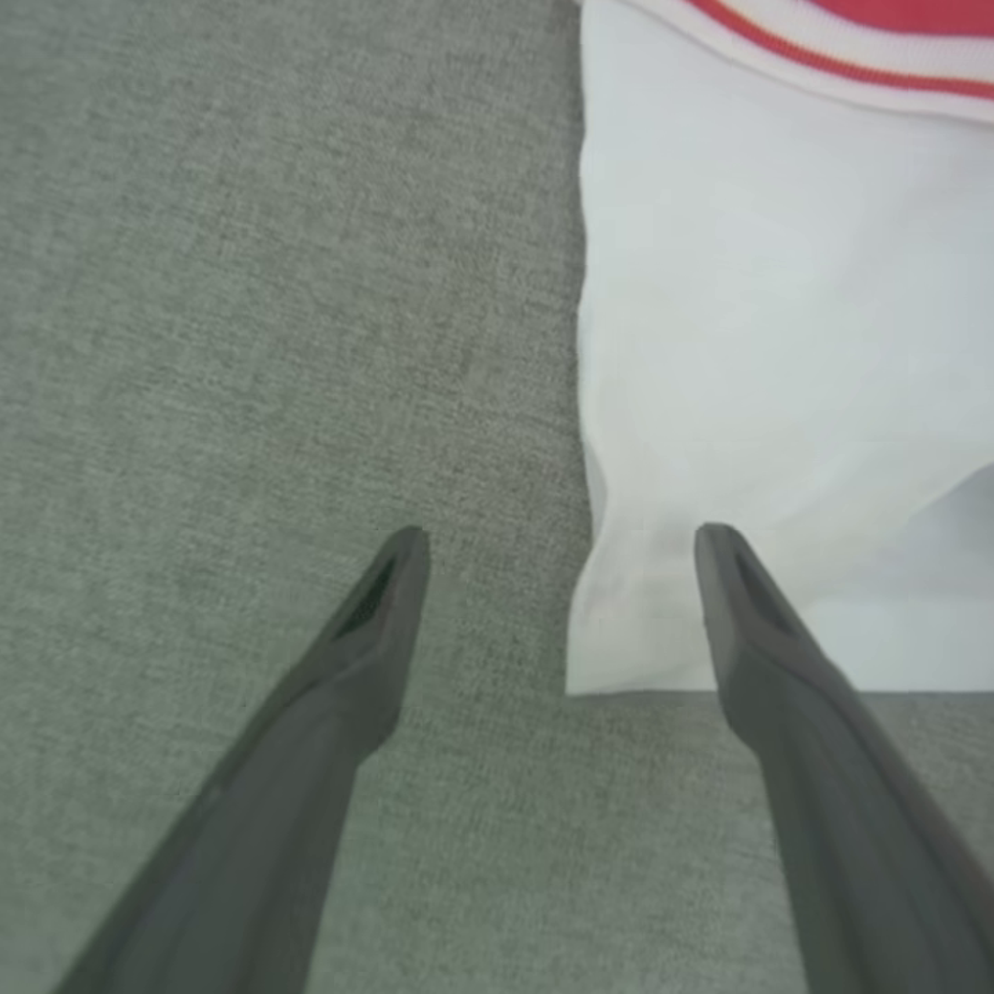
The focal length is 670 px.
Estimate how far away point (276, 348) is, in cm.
11.2
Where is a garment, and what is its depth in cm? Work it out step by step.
Position in the image: (957, 361)
Edges: (958, 120), (958, 689)
Size in the image = 689 - 120 = 569 px
Physical size: about 10.8 cm
Depth = focal length * physical size / size in the image = 670 * 10.8 / 569 = 12.7 cm
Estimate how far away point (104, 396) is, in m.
0.11
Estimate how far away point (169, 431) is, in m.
0.11
